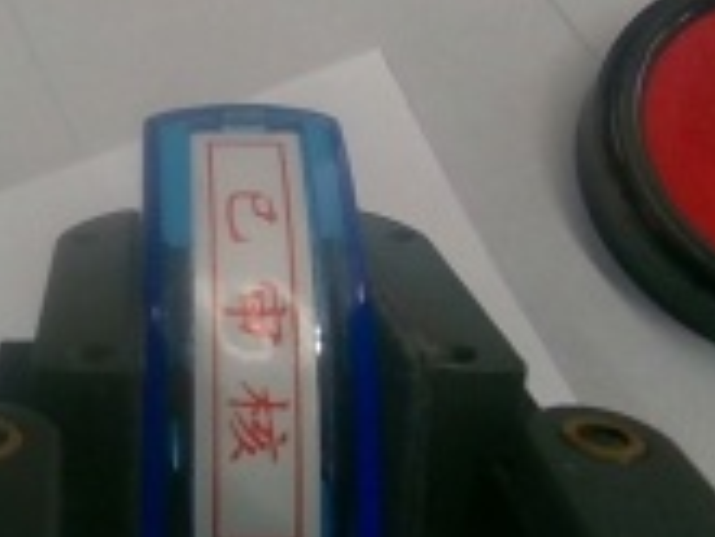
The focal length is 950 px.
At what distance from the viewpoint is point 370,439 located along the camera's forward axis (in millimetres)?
85

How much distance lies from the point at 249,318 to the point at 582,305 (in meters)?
0.092

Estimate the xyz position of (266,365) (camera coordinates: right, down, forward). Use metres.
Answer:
(-0.008, 0.009, 0.083)

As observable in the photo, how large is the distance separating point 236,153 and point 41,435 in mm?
37

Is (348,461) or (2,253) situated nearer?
(348,461)

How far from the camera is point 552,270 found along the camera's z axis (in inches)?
6.53

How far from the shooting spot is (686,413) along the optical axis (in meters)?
0.159

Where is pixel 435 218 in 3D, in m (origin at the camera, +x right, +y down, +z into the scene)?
(0.012, -0.009, 0.167)

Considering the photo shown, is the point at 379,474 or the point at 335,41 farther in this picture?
the point at 335,41

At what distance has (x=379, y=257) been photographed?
0.312 ft

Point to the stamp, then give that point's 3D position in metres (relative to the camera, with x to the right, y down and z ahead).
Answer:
(257, 348), at (-0.009, 0.007, 0.084)

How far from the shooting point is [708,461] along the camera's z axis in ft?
0.514

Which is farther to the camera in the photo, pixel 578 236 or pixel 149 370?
pixel 578 236

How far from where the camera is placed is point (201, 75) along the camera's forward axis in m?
0.173

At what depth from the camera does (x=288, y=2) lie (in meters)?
0.181

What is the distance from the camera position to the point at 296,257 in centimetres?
8.7

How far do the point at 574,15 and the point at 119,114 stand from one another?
3.40 inches

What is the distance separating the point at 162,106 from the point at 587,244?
0.253 ft
